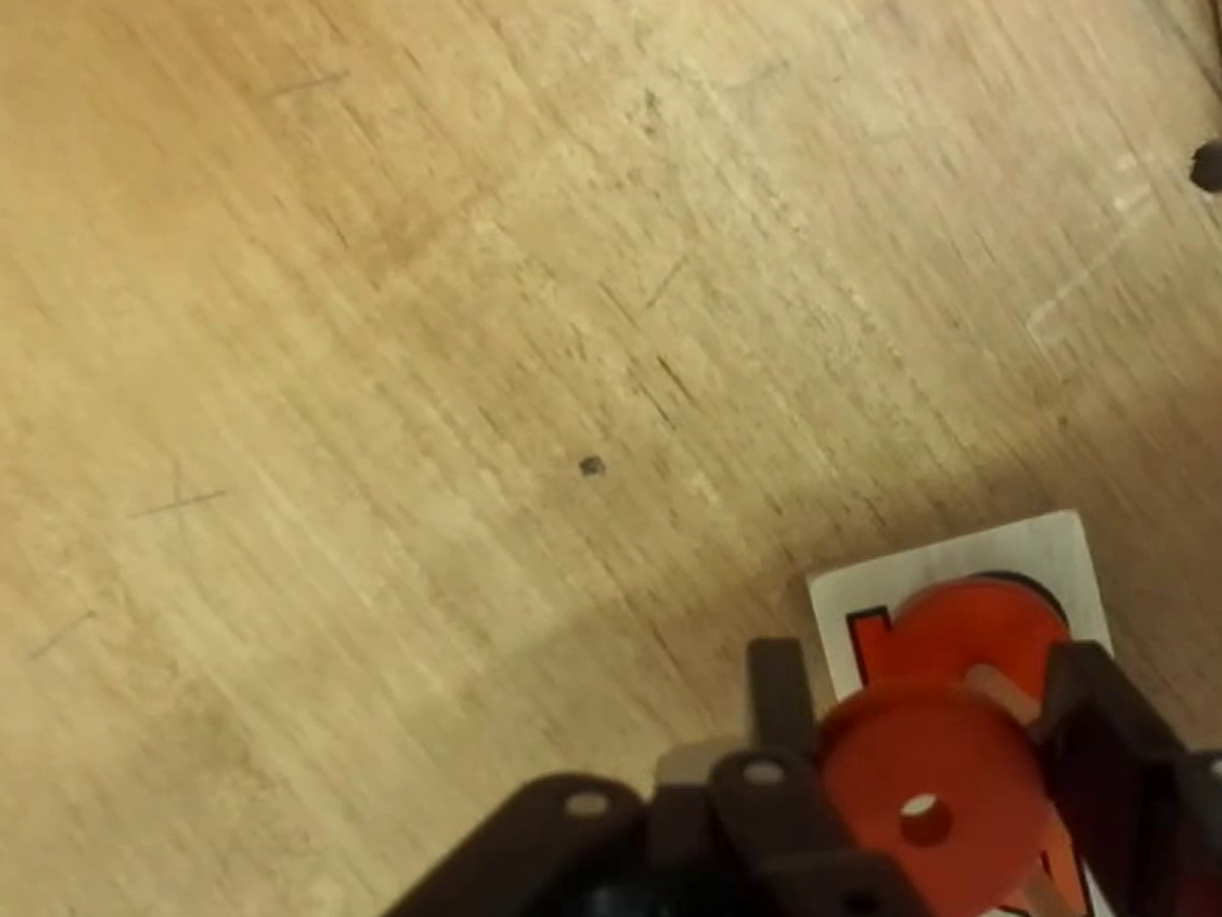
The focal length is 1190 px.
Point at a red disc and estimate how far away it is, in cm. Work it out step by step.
Position in the image: (943, 805)
Edge pixels: (850, 697), (1028, 871)
Apparent size = sqrt((1028 - 850)^2 + (871 - 697)^2) = 249 px
Physical size ≈ 3.3 cm
Depth = focal length * physical size / apparent size = 1190 * 3.3 / 249 = 15.8 cm
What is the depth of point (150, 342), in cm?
23.7
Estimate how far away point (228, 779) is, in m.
0.248
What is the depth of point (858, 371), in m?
0.235
